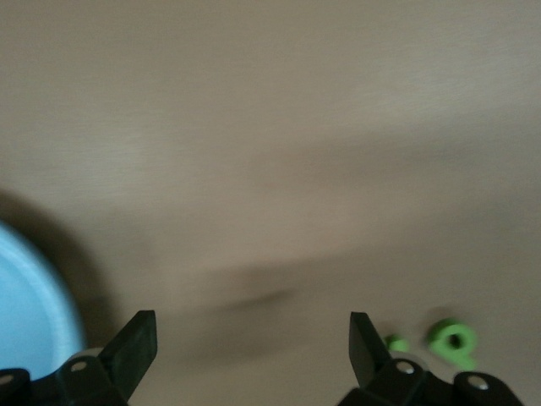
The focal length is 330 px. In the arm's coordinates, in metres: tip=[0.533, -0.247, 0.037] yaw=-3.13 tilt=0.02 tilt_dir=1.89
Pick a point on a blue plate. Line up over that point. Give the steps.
Blue plate: at (42, 334)
Going straight down, the gripper lands at: (256, 296)
Offset right in the picture ≈ -0.136 m
Offset up in the picture ≈ -0.020 m
Picture right, in the arm's axes = (cos(yaw), sin(yaw)) = (cos(-3.13), sin(-3.13)) = (-1.000, -0.012)
Picture up, in the arm's axes = (-sin(yaw), cos(yaw)) = (0.012, -1.000)
Move = offset right * picture right + offset up * picture up = -0.136 * (-1.000, -0.012) + (-0.020) * (0.012, -1.000) = (0.136, 0.022) m
Target = tip + move = (0.533, -0.247) + (0.136, 0.022) = (0.669, -0.225) m
Length of the move = sqrt(0.136^2 + 0.022^2) = 0.138 m
Lined up already (within 0.02 m)? 0.138 >= 0.02, so no
